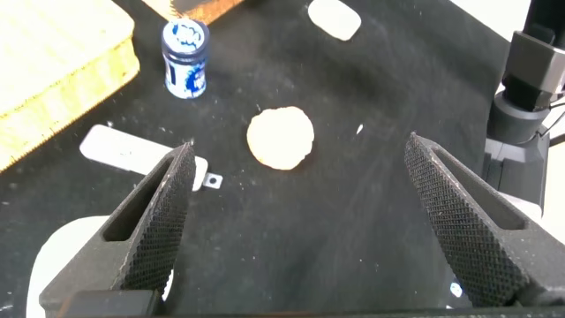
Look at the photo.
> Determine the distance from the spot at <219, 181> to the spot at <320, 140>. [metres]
0.15 metres
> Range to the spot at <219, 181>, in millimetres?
324 millimetres
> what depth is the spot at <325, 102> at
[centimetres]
42 centimetres
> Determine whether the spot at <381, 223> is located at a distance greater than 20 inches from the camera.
No
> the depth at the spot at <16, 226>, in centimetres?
26 centimetres
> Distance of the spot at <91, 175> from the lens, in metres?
0.29 metres
